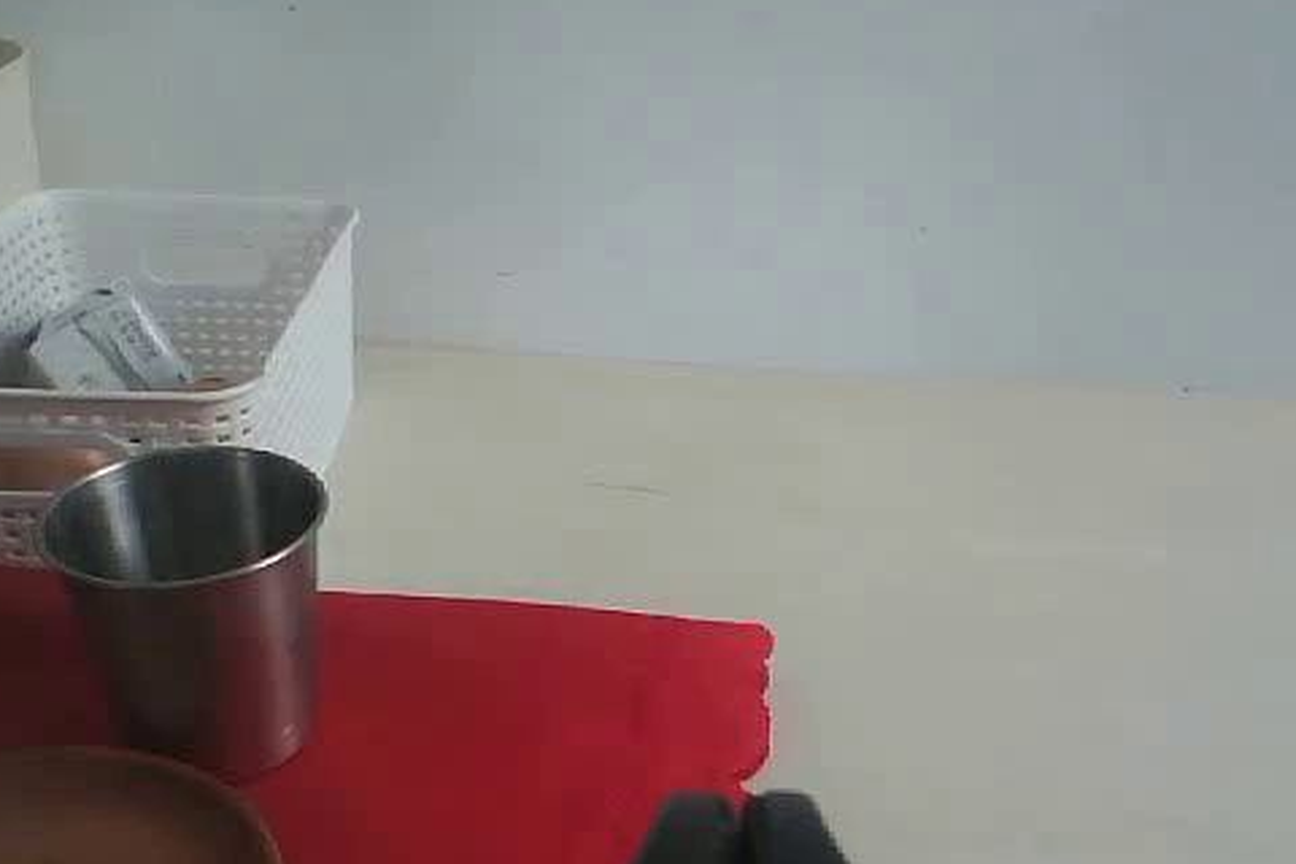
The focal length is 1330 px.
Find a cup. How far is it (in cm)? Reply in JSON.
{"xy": [179, 546], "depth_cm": 41.7}
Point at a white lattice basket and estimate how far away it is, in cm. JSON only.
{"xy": [244, 276], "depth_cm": 62.6}
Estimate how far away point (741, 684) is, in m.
0.440
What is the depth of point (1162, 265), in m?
0.660
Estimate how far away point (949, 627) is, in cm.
50.2
